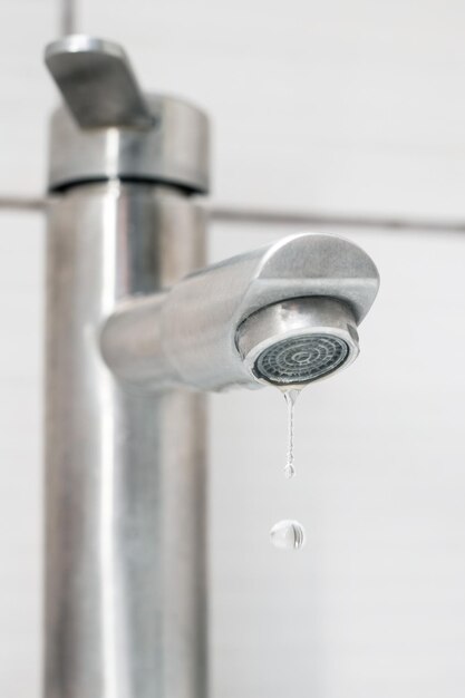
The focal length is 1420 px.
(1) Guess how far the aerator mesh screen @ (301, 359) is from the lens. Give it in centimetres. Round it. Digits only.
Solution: 33
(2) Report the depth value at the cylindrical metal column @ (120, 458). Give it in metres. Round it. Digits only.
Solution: 0.40
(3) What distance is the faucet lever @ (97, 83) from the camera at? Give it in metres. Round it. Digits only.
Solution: 0.38
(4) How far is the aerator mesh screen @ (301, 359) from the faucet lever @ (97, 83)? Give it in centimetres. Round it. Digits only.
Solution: 10
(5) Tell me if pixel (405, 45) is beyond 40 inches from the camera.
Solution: No.
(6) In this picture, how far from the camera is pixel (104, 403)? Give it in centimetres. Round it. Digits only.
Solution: 41
